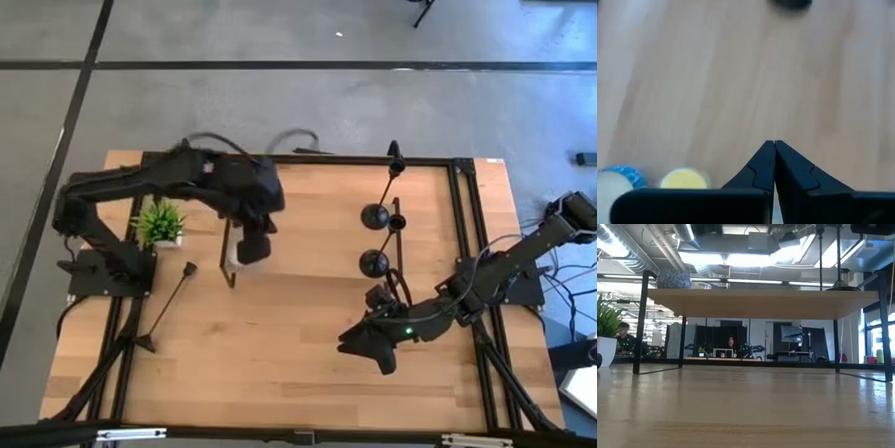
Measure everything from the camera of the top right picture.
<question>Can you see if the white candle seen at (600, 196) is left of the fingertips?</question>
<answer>yes</answer>
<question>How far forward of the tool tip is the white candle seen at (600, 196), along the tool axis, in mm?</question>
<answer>approximately 52 mm</answer>
